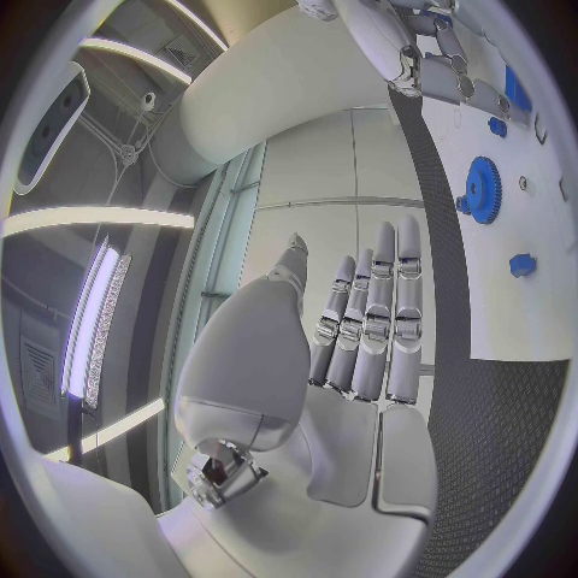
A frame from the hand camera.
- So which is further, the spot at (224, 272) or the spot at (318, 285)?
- My answer is the spot at (224, 272).
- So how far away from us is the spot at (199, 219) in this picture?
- Depth: 147.1 cm.
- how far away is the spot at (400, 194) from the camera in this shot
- Its depth is about 74.8 cm.
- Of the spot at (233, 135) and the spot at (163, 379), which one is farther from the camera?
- The spot at (163, 379) sits farther back.
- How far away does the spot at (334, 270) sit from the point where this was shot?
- Approximately 86.0 cm.
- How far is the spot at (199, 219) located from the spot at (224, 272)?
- Around 55.7 cm.
